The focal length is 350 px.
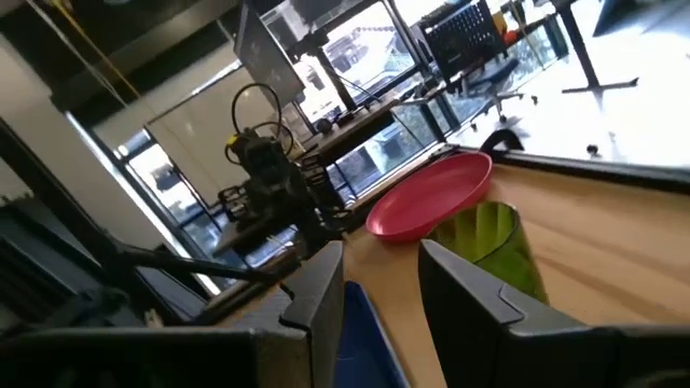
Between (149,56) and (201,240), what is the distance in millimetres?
1751

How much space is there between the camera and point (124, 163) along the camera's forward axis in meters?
3.218

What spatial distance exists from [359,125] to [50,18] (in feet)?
10.273

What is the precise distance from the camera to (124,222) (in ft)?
10.340

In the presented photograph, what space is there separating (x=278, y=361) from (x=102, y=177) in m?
3.698

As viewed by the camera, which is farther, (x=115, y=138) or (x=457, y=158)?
(x=115, y=138)

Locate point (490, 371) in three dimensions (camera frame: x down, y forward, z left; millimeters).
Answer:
(33, 64, -25)

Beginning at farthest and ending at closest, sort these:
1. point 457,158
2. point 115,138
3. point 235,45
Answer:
point 115,138
point 235,45
point 457,158

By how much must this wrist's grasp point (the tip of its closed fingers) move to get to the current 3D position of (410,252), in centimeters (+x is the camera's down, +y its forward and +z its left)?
(7.5, 44.7, -8.2)

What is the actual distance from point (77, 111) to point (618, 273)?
3.867m

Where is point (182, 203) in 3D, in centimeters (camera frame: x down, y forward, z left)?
(9.1, 340.5, 165.1)

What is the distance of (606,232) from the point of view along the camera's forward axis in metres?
0.363

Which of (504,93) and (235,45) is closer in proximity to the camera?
(235,45)

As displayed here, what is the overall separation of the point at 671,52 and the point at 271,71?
317.2cm

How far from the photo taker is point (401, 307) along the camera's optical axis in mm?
450

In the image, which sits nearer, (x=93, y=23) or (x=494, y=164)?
(x=494, y=164)

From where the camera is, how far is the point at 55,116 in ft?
9.377

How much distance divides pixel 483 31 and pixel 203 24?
2.309 m

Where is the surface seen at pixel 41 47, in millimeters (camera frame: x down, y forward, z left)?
(-1182, 2813, 2517)

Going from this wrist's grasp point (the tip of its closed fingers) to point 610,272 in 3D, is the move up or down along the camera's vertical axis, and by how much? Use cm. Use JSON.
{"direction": "down", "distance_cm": 5.4}

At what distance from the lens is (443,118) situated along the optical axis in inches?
136.62

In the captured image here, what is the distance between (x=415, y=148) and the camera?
3.501 m

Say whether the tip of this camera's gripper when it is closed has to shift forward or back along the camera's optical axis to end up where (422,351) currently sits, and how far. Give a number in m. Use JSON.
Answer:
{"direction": "forward", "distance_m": 0.257}

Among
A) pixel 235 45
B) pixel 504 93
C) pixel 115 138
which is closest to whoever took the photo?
pixel 235 45

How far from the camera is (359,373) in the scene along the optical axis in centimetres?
39.0

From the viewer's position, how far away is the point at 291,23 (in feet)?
10.562

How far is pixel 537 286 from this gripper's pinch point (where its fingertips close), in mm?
219
